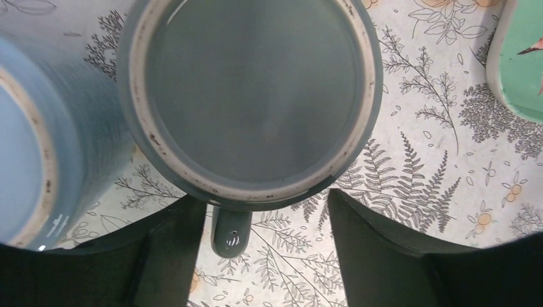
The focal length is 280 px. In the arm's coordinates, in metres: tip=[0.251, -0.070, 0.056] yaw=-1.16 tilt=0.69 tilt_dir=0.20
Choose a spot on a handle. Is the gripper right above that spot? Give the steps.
Handle: pixel (230, 228)
Spot straight below the gripper: (258, 169)
Error right in the picture ≈ -0.021 m
Error up in the picture ≈ -0.004 m
Picture right, in the arm's axes = (cos(yaw), sin(yaw)) = (cos(-1.16), sin(-1.16)) = (0.399, -0.917)
Picture up, in the arm's axes = (-sin(yaw), cos(yaw)) = (0.917, 0.399)
Move = error right * picture right + error up * picture up = -0.021 * (0.399, -0.917) + (-0.004) * (0.917, 0.399) = (-0.012, 0.018) m
Goal = tip + move = (0.251, -0.070) + (-0.012, 0.018) = (0.239, -0.052) m
Length of the move = sqrt((-0.012)^2 + 0.018^2) = 0.022 m
Lined up (within 0.02 m)? 0.022 >= 0.02, so no
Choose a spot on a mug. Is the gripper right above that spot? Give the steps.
Mug: pixel (250, 76)
Spot straight below the gripper: (258, 169)
Error right in the picture ≈ -0.012 m
Error up in the picture ≈ 0.057 m
Picture right, in the arm's axes = (cos(yaw), sin(yaw)) = (cos(-1.16), sin(-1.16)) = (0.399, -0.917)
Picture up, in the arm's axes = (-sin(yaw), cos(yaw)) = (0.917, 0.399)
Move = error right * picture right + error up * picture up = -0.012 * (0.399, -0.917) + 0.057 * (0.917, 0.399) = (0.047, 0.034) m
Goal = tip + move = (0.251, -0.070) + (0.047, 0.034) = (0.298, -0.036) m
Length of the move = sqrt(0.047^2 + 0.034^2) = 0.058 m
Lined up (within 0.02 m)? 0.058 >= 0.02, so no
